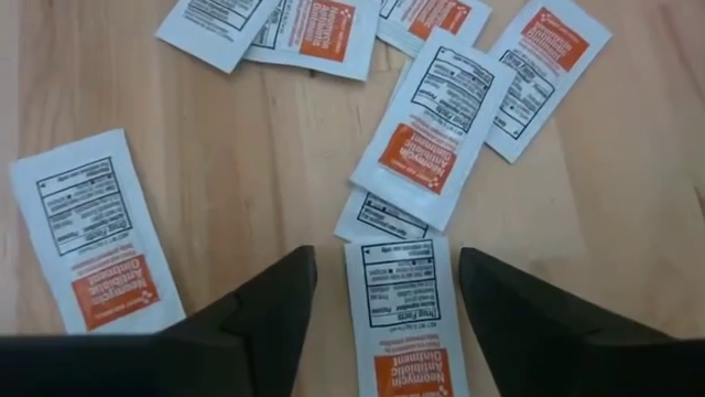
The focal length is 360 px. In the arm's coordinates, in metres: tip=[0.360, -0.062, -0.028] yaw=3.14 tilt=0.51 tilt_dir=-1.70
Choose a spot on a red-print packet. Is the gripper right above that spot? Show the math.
Red-print packet: at (400, 277)
Spot straight below the gripper: (387, 260)
Error right in the image ≈ 0.002 m
Error up in the image ≈ -0.005 m
Image right, in the arm's axes = (cos(yaw), sin(yaw)) = (cos(3.14), sin(3.14)) = (-1.000, 0.002)
Image up, in the arm's axes = (-sin(yaw), cos(yaw)) = (-0.002, -1.000)
Move = error right × image right + error up × image up = 0.002 × (-1.000, 0.002) + (-0.005) × (-0.002, -1.000) = (-0.002, 0.005) m
New position = tip + move = (0.360, -0.062) + (-0.002, 0.005) = (0.358, -0.057) m
Distance to move = √((-0.002)² + 0.005²) = 0.005 m
Lined up (within 0.02 m)? 0.005 < 0.02, so yes
